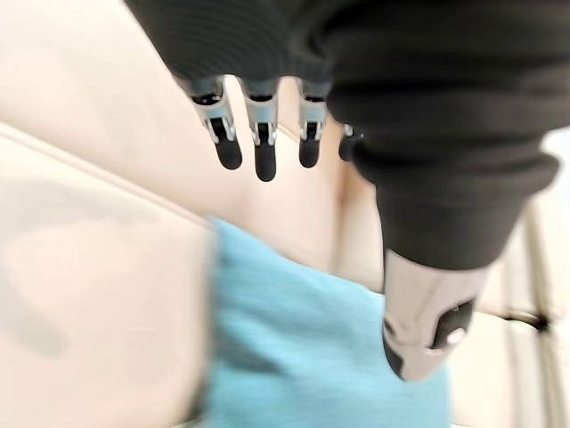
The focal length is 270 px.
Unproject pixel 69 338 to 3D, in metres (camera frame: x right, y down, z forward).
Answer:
(-0.157, 0.082, 0.188)

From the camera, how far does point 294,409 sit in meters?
0.23

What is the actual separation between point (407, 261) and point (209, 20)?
2.96 inches

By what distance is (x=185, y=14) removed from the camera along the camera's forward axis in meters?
0.06

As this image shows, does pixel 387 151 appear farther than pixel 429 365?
No

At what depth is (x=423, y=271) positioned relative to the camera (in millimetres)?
69

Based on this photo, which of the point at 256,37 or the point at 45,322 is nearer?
the point at 256,37

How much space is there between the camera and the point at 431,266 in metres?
0.07

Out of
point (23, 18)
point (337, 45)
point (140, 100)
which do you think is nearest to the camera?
point (337, 45)

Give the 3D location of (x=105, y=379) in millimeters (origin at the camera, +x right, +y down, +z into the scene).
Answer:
(-145, 121, 206)

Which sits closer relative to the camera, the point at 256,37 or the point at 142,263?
the point at 256,37

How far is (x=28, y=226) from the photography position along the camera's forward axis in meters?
0.17

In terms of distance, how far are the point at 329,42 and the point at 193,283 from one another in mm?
279

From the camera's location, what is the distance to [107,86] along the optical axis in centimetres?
22.3

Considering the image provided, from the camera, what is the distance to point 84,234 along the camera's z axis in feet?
0.66

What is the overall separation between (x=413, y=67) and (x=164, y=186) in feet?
0.86

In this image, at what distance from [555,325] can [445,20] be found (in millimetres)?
703

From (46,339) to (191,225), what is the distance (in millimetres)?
144

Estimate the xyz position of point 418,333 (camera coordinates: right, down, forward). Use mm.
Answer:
(39, 35, 84)

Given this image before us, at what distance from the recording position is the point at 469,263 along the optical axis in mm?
64

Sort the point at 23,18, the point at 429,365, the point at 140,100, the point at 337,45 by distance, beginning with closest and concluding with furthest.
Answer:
the point at 337,45 < the point at 429,365 < the point at 23,18 < the point at 140,100

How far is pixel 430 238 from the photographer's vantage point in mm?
63

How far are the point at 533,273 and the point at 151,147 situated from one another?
708 mm
